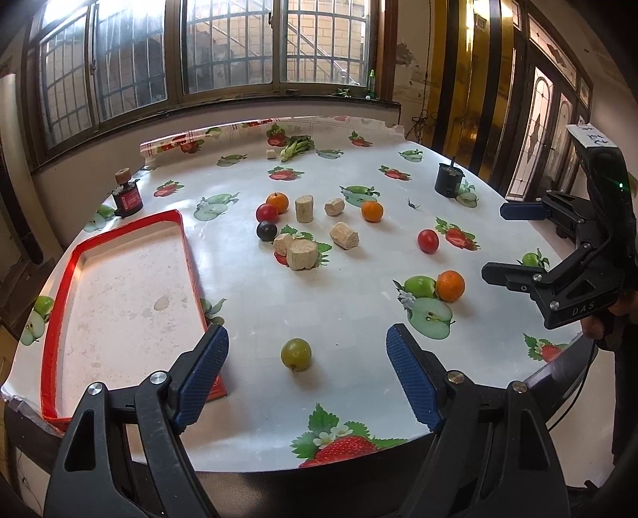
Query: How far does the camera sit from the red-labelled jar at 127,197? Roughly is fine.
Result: approximately 374mm
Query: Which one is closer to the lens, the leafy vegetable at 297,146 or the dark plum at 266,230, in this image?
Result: the dark plum
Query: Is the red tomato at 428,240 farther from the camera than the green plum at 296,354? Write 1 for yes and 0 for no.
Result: 1
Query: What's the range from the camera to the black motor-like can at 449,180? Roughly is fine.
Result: approximately 442mm
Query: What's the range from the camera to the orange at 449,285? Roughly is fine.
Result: approximately 241mm
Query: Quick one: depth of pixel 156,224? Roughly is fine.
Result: approximately 343mm
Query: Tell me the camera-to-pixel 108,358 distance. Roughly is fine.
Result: approximately 177mm
